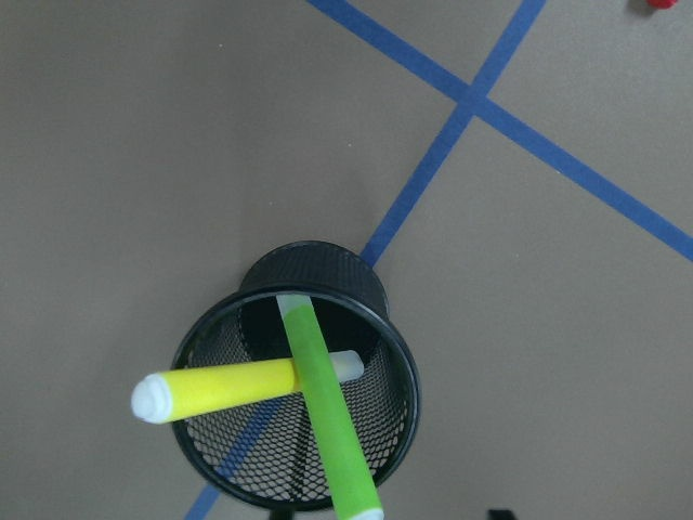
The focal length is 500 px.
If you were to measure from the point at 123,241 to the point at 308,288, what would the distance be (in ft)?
0.448

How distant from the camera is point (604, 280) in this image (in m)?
0.268

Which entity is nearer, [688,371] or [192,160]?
[192,160]

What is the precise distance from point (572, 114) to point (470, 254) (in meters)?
0.086

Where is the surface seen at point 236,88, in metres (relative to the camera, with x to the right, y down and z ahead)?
(-0.054, -0.084, 0.246)

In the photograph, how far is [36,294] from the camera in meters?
0.267

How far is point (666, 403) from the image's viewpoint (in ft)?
0.930

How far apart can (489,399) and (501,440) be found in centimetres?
2.7

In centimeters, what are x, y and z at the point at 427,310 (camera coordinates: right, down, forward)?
(4.4, 2.8, 27.1)

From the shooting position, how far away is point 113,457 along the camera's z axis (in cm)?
28.8

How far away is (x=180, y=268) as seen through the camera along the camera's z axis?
0.265 metres

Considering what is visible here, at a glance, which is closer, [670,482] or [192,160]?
[192,160]

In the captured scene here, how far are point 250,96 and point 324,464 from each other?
0.172m

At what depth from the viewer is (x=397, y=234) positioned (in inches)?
10.31

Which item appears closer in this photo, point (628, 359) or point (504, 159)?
point (504, 159)

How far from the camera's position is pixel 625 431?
287mm

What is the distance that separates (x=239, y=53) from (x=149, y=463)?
0.232 m

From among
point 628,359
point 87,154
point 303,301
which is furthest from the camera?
point 628,359

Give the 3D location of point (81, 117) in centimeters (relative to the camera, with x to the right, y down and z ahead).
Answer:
(-13.2, -7.0, 24.8)

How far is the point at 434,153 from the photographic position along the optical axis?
0.831ft

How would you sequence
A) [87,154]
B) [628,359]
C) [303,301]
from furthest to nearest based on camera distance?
1. [628,359]
2. [87,154]
3. [303,301]

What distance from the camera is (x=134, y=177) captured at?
254 millimetres

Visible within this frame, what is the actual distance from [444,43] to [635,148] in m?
0.111
